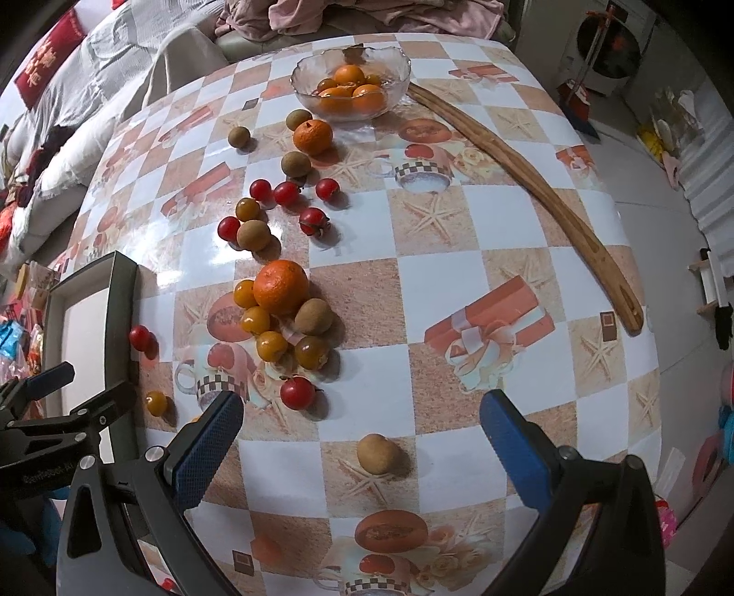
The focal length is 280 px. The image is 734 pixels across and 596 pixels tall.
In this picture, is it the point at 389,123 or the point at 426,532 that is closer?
the point at 426,532

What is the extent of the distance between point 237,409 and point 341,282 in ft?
0.410

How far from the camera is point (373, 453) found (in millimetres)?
157

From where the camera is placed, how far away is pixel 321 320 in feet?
0.596

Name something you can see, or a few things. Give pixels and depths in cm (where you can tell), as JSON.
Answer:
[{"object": "grey sofa", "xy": [91, 82]}, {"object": "table", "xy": [458, 237], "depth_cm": 20.4}]

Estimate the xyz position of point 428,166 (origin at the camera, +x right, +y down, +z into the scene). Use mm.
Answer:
(61, -131, 222)

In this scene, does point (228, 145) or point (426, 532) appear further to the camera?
point (228, 145)

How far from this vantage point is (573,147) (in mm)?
213

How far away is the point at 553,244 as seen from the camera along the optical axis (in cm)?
19.5

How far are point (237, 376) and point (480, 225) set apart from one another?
8.84 inches

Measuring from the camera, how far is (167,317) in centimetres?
21.6

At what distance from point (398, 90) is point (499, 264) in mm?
186

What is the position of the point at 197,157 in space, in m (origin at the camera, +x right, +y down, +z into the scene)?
(-0.197, -0.188, 0.261)

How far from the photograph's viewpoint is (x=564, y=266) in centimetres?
19.0

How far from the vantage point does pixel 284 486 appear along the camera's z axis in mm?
175

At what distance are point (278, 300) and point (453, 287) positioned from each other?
12.2 cm

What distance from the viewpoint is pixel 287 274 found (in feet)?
0.582

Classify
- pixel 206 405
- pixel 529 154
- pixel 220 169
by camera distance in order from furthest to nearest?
pixel 220 169, pixel 529 154, pixel 206 405
